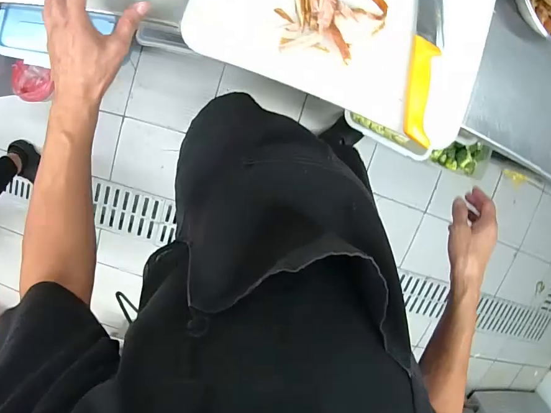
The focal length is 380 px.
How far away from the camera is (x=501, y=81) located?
1.661 ft

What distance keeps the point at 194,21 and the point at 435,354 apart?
1.677ft

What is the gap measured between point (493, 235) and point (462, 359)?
165 mm

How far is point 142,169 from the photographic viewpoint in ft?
4.416

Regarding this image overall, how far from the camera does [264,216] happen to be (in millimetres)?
388

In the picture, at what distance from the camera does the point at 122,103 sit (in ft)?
4.153

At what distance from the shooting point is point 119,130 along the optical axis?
1306 mm

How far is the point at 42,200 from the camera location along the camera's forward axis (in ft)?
1.108

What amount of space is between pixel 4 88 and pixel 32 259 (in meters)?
0.995

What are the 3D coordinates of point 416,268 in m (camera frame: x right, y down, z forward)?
(0.611, 0.260, 1.551)

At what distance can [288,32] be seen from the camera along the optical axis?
0.434 m

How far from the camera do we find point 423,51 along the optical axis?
43.8 centimetres

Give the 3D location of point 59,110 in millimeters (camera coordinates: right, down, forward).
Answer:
(-226, -105, 350)

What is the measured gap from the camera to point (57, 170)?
1.126 ft

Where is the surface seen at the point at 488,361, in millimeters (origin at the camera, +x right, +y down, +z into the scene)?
(1252, 858, 1806)
